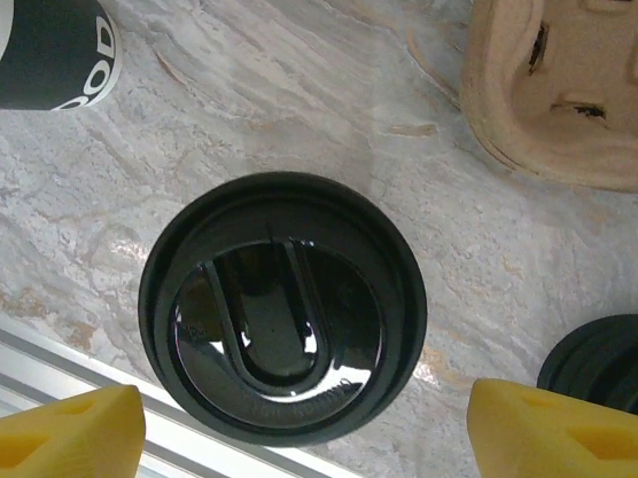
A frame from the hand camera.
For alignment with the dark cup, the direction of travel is left.
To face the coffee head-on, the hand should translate 0.2 inches left and 0.1 inches up.
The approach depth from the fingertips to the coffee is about 1.3 inches.
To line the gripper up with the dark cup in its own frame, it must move 2.6 inches up.
